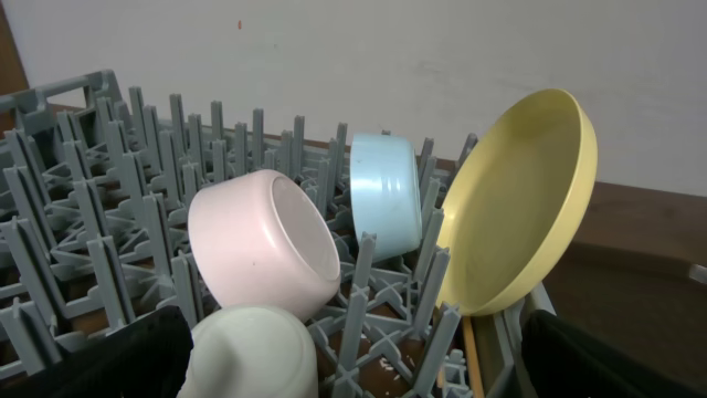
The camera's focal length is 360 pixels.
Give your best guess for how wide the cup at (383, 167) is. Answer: The cup at (383, 167) is roughly 5.2 centimetres across.
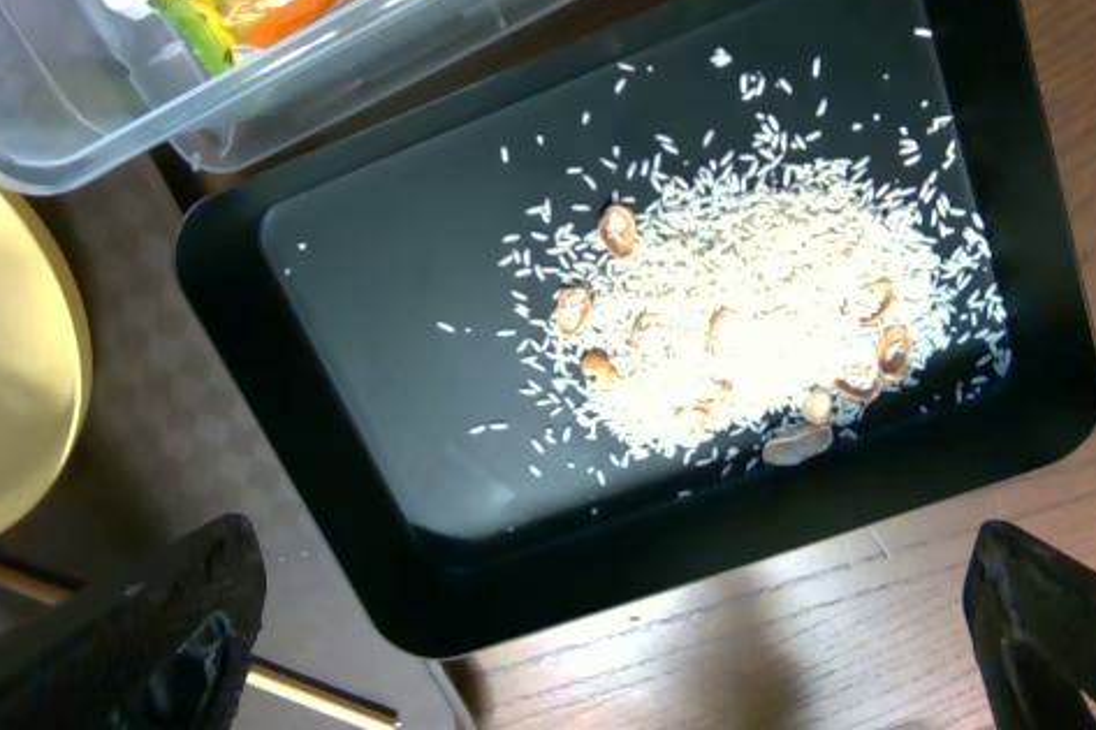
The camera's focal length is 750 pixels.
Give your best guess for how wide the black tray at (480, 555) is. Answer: The black tray at (480, 555) is roughly 27.2 centimetres across.
